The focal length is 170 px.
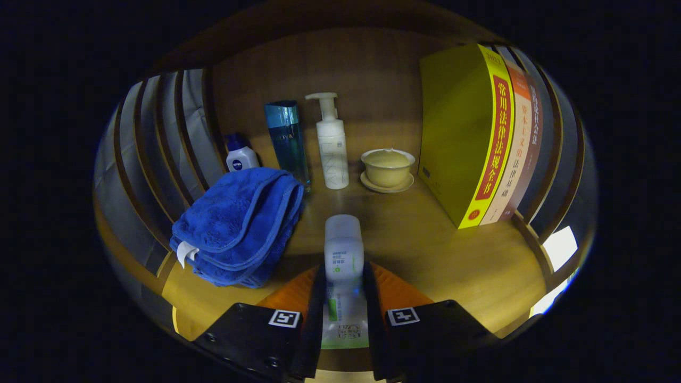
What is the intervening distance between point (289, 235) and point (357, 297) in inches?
4.91

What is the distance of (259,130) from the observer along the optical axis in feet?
0.913

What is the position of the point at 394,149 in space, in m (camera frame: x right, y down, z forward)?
(0.090, -0.104, 0.300)

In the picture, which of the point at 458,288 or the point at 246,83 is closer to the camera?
the point at 458,288

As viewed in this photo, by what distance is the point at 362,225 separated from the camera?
0.227 meters

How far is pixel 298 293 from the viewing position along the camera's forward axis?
91 mm

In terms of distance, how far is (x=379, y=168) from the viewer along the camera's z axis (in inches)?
9.93

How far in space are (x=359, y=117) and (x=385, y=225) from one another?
20.5 centimetres

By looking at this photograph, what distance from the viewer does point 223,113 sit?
24.6cm

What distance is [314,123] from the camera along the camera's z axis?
27.2 centimetres

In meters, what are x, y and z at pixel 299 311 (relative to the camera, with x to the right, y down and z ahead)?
(-0.024, 0.068, 0.070)

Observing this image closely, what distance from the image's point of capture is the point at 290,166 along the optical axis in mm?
274

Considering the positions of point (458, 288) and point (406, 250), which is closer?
point (458, 288)

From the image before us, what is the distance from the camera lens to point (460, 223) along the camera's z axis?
0.195 meters

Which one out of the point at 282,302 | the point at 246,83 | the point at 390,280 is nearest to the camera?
the point at 282,302

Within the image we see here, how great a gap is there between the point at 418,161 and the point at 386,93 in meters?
0.159

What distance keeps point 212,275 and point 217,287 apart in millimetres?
39

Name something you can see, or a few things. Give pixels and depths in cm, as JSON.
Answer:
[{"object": "wooden countertop", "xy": [425, 250], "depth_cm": 18.0}, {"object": "white pump bottle", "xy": [332, 143], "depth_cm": 26.5}, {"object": "saucer", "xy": [395, 189], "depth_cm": 27.3}, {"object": "folded blue towel", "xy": [239, 226], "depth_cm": 15.1}, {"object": "tall blue bottle", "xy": [288, 141], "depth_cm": 24.7}, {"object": "blue cap", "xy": [235, 141], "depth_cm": 25.8}]
